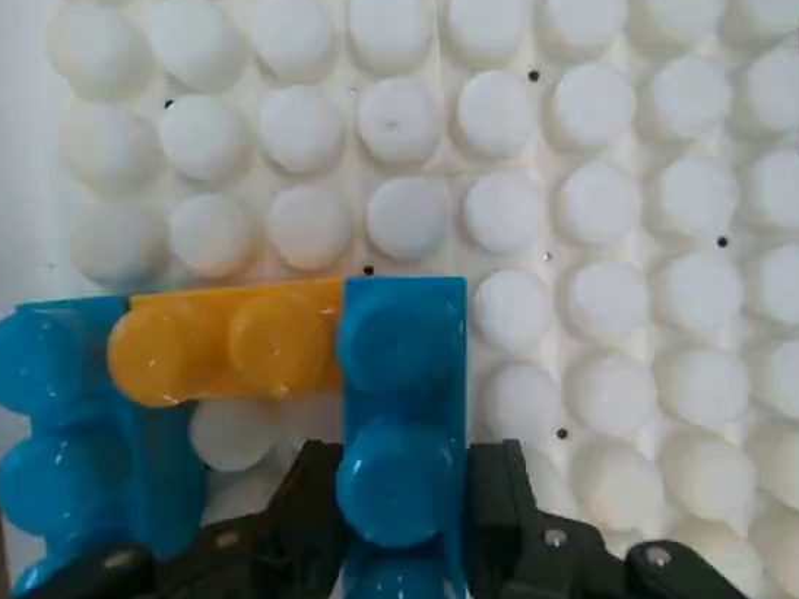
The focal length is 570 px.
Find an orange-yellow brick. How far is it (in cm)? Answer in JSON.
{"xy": [228, 342], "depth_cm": 14.1}
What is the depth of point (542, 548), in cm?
9.8
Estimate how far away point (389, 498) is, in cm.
11.5
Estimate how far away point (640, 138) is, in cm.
19.0
